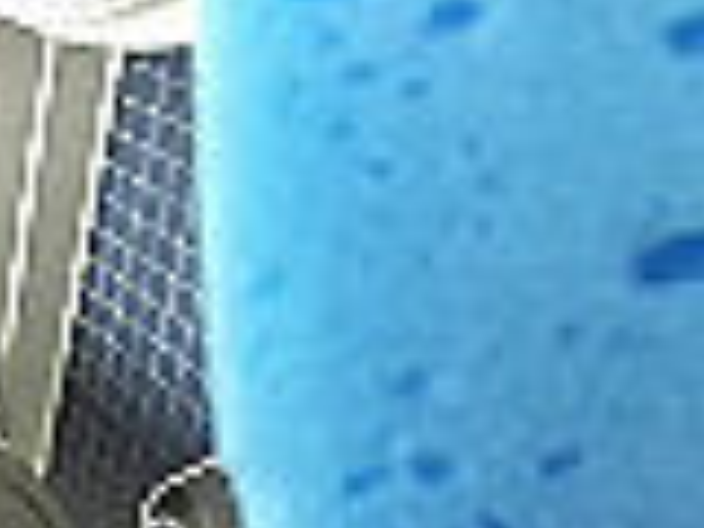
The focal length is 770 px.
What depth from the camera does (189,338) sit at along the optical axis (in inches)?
42.50

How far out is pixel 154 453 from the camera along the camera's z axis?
115.0 cm

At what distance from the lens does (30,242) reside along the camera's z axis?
1167 mm

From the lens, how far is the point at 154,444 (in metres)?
1.148

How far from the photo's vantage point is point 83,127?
115.4 centimetres

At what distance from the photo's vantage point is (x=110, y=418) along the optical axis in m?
1.210

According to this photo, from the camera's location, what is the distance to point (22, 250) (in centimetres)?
116.5

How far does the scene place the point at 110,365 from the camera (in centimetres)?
120.0
